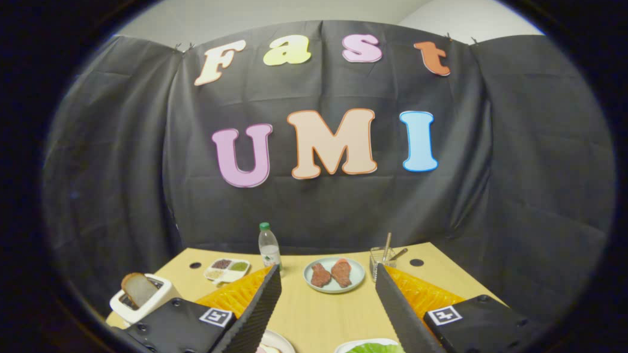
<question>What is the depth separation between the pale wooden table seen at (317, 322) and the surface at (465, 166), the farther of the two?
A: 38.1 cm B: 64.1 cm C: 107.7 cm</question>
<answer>A</answer>
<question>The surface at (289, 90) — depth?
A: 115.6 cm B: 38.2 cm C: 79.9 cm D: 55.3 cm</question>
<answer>C</answer>
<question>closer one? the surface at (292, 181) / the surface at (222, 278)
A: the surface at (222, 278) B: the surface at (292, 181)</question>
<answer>A</answer>
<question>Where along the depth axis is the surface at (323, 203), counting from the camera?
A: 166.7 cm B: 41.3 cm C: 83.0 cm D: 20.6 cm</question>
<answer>C</answer>
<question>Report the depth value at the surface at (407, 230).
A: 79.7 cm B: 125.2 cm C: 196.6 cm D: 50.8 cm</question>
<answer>A</answer>
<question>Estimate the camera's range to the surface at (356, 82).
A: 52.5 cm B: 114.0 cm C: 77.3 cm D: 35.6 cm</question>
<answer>C</answer>
